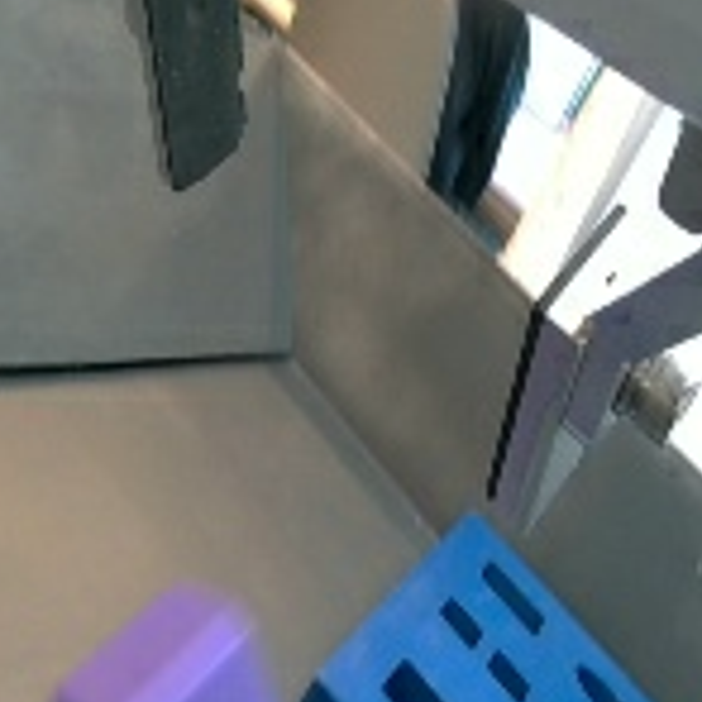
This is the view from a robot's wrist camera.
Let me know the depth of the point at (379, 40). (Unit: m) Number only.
1.285

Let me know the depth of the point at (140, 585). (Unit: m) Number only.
0.358

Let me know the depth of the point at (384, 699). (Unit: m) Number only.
0.322

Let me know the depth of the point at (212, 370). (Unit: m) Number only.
0.546

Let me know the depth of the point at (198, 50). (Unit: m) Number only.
0.158

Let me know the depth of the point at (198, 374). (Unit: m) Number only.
0.527

